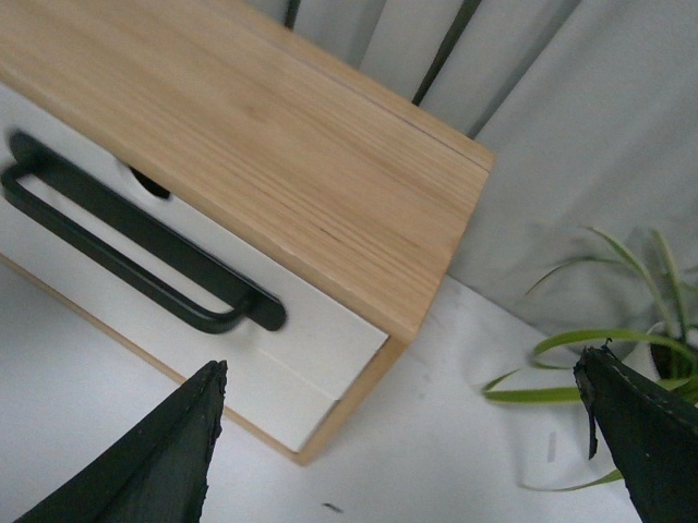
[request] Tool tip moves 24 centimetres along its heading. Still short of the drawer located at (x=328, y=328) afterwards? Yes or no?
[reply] no
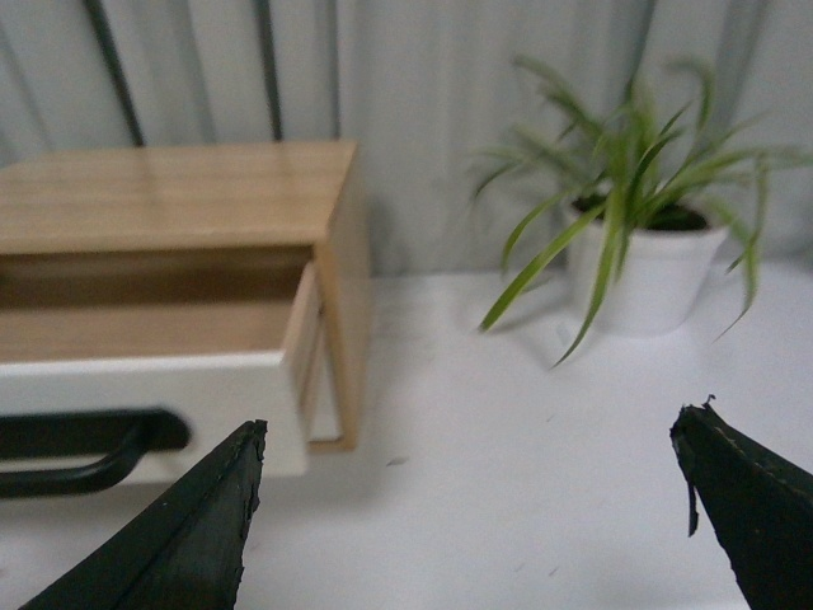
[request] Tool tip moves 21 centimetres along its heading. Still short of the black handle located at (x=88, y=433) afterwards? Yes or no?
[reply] no
